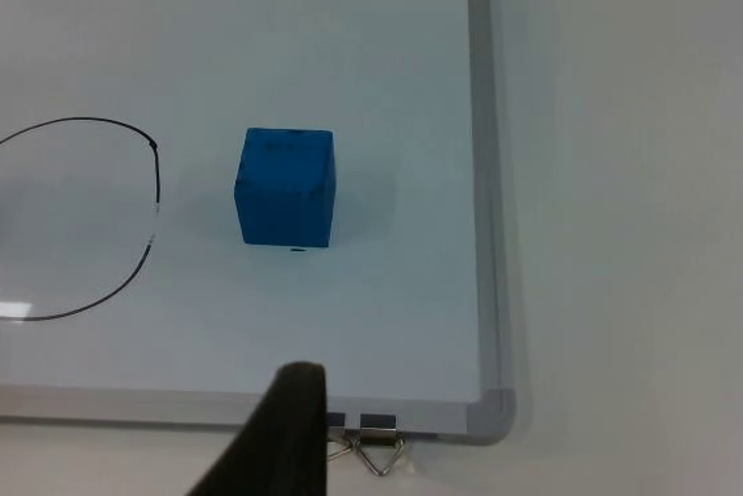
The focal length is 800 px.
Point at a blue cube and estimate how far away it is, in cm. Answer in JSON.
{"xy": [284, 192], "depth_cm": 43.7}
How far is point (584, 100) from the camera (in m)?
0.555
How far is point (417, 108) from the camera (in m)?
0.549
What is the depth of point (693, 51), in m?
0.582
